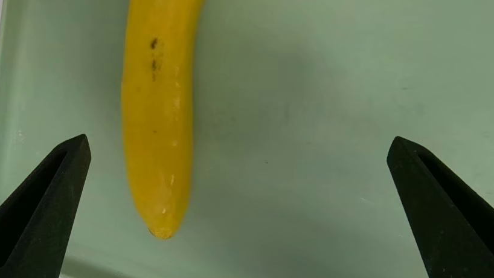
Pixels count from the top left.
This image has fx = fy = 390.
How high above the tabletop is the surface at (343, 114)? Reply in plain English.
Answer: It's 0.000 metres up.
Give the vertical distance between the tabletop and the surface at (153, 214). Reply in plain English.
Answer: Its height is 0.029 metres.
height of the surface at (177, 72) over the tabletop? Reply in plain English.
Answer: It's 0.035 metres up.
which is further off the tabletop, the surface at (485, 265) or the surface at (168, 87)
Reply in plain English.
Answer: It's the surface at (485, 265).
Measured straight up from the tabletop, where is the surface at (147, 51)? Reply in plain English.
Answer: It's 0.040 metres up.
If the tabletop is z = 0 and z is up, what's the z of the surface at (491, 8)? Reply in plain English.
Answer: It's 0.000 metres up.
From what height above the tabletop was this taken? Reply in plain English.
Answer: It's 0.211 metres up.
